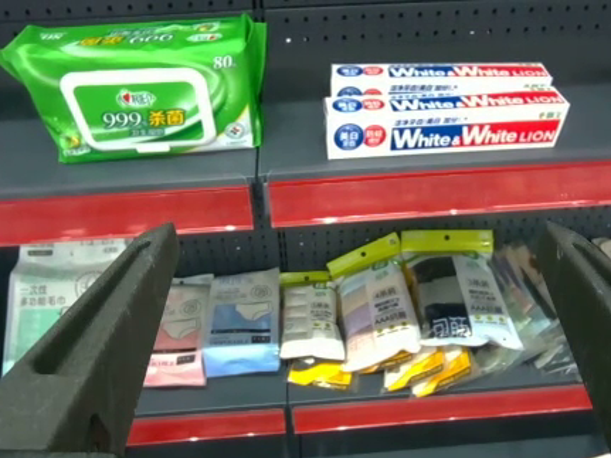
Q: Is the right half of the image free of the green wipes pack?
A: Yes.
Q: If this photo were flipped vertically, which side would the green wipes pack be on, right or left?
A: Left.
